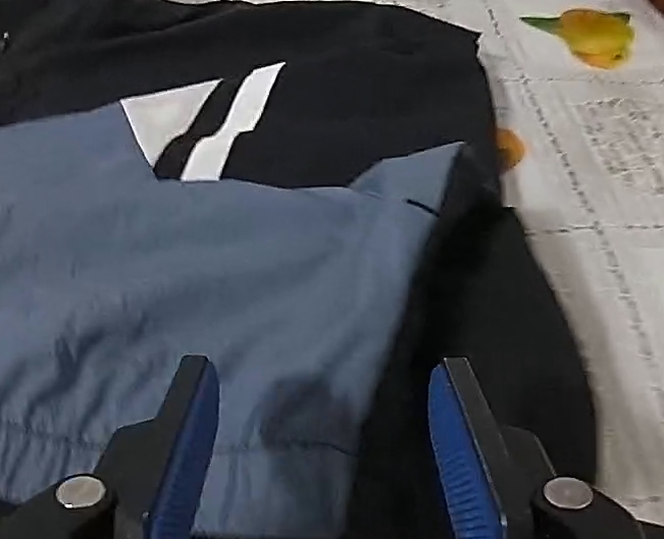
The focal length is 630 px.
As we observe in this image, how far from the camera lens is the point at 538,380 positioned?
194mm

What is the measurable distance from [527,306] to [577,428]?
48 millimetres

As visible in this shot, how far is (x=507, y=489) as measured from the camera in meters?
0.081

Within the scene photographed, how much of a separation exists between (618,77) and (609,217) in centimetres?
12.4

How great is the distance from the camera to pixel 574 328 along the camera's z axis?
0.224 meters

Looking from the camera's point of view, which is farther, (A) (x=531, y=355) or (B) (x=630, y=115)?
(B) (x=630, y=115)

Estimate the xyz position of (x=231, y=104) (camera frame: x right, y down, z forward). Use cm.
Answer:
(-5.0, -8.2, 30.2)

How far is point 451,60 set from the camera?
0.322 metres

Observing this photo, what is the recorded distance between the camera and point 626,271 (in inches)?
9.48

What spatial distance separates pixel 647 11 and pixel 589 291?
0.926 ft

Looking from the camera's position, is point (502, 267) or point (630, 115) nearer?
point (502, 267)

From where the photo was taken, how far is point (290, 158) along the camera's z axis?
10.77 inches

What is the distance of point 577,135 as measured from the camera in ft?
0.982

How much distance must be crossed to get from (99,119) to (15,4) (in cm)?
18.9

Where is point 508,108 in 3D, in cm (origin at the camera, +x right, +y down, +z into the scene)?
(9.3, -8.3, 31.4)

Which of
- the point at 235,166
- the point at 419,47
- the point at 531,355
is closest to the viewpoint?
the point at 531,355

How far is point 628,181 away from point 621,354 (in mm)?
100

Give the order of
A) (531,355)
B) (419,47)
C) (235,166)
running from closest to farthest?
1. (531,355)
2. (235,166)
3. (419,47)

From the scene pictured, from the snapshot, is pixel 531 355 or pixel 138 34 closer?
pixel 531 355

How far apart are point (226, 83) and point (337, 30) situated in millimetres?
83

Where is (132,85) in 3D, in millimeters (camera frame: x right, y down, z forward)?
(-112, -101, 327)

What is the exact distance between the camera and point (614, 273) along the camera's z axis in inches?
9.45

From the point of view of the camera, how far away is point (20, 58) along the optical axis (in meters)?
0.361
